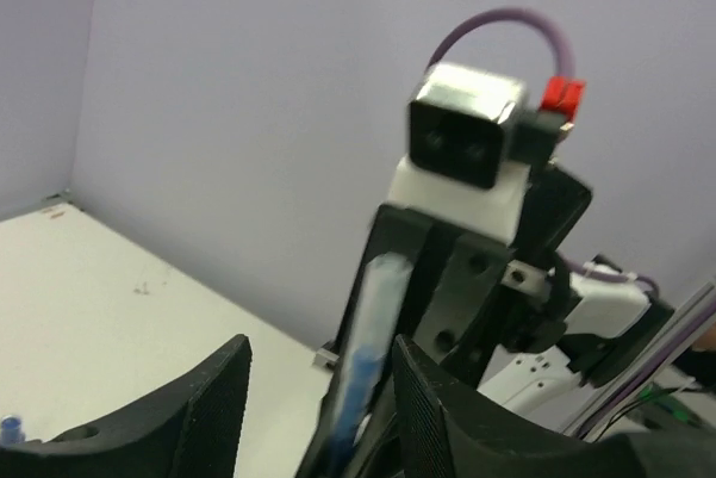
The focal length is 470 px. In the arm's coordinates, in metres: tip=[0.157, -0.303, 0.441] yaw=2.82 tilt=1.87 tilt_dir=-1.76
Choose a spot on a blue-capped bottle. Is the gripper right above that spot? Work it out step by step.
Blue-capped bottle: at (7, 426)
Where the gripper would land: below the picture
Offset right in the picture ~ -0.174 m
Offset up in the picture ~ 0.167 m
Picture right, in the arm's axes = (cos(yaw), sin(yaw)) = (cos(2.82), sin(2.82)) = (-0.949, 0.316)
Picture up, in the arm's axes = (-sin(yaw), cos(yaw)) = (-0.316, -0.949)
Move = offset right * picture right + offset up * picture up = -0.174 * (-0.949, 0.316) + 0.167 * (-0.316, -0.949) = (0.112, -0.213) m
Target = tip + move = (0.157, -0.303) + (0.112, -0.213) = (0.269, -0.516) m
Distance to move = sqrt(0.112**2 + (-0.213)**2) = 0.241 m
Lined up (within 0.02 m)? 0.241 >= 0.02, so no
